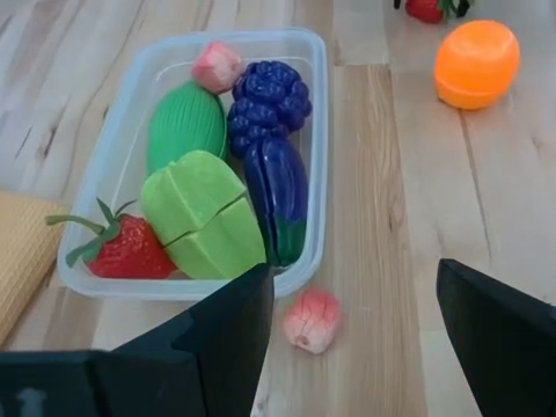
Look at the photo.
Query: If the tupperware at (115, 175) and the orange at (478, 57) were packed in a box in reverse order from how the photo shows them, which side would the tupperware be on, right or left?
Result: Right
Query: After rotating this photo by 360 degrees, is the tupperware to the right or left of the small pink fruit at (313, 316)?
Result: Left
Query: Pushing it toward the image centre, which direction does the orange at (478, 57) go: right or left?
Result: Left
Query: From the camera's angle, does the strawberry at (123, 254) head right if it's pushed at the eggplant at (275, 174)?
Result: Yes
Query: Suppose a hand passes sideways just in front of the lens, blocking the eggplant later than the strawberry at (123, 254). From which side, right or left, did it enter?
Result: Left
